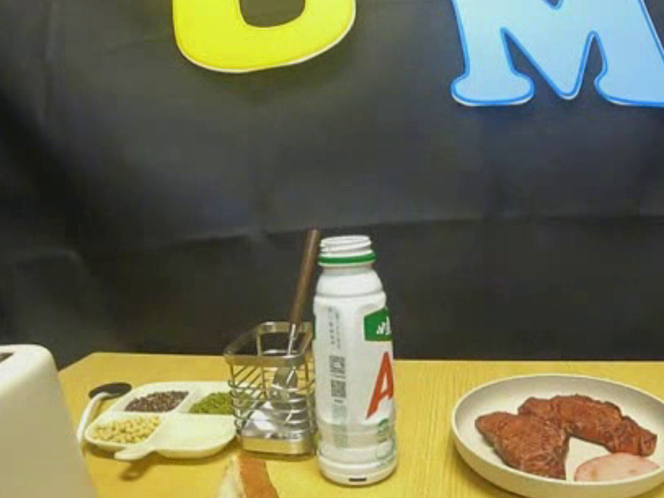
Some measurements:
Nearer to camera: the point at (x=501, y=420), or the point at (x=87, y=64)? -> point at (x=501, y=420)
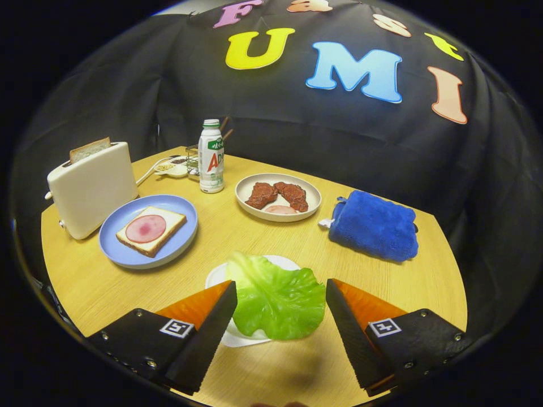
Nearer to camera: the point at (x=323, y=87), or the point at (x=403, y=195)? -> point at (x=323, y=87)
